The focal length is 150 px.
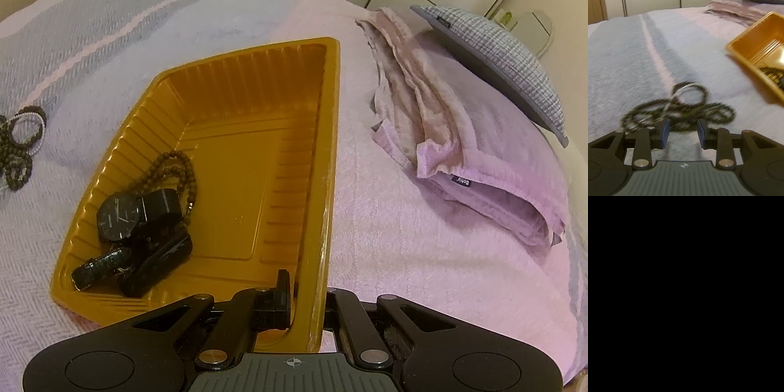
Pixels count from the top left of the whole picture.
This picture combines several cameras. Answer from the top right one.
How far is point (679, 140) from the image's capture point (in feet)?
0.59

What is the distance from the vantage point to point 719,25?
2.223 ft

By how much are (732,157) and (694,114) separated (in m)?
0.15

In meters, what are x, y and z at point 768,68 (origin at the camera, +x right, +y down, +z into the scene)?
(0.209, -0.071, 0.320)

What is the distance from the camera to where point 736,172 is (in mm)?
57

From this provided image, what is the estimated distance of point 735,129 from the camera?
0.20 m

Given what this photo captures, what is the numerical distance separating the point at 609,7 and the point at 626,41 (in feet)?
5.54

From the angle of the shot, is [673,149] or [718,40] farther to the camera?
[718,40]

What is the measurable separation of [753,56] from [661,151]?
1.122 feet

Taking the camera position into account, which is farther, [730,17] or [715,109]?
[730,17]

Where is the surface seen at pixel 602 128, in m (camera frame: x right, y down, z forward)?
(-0.126, 0.048, 0.191)

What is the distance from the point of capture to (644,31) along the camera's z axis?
1.917 ft

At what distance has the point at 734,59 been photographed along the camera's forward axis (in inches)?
13.29

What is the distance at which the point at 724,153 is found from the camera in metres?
0.07

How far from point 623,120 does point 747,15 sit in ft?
2.57

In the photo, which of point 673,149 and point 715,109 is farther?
point 715,109

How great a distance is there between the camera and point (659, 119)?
212 millimetres
